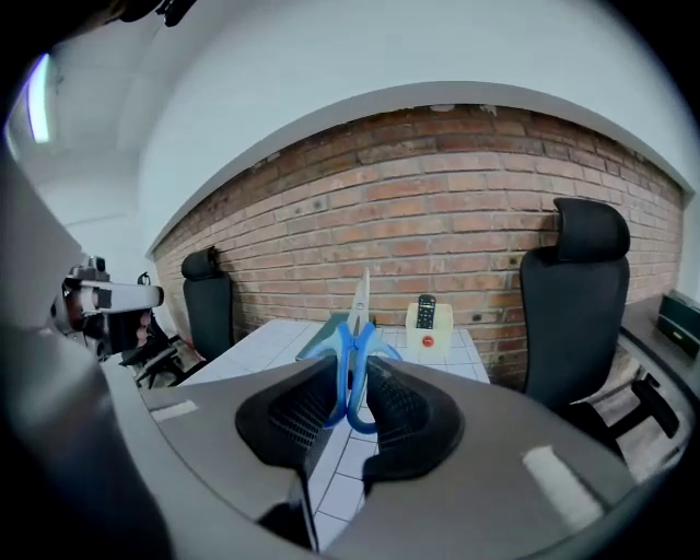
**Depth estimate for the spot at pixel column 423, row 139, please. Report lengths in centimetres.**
~37.0 cm

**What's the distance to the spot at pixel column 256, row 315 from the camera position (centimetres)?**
~80.4 cm

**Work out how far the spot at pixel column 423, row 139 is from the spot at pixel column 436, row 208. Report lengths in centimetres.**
~20.8 cm

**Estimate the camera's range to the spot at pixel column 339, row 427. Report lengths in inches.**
~9.5 in

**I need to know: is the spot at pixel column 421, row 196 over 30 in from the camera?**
No

